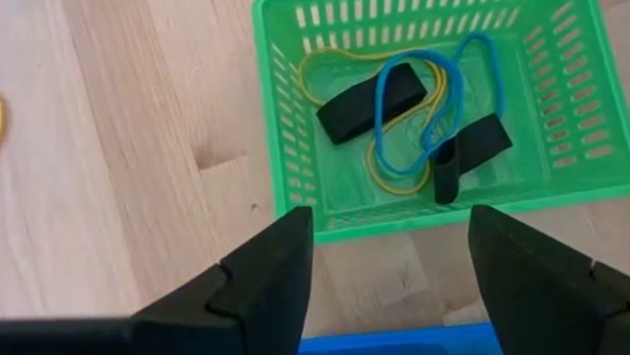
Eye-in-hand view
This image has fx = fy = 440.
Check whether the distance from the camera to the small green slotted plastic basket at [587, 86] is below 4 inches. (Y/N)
N
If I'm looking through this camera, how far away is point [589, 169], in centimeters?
19.8
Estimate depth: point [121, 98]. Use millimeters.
256
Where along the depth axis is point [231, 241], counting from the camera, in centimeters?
24.0
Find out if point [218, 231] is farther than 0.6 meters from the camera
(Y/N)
N
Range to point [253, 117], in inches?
9.8
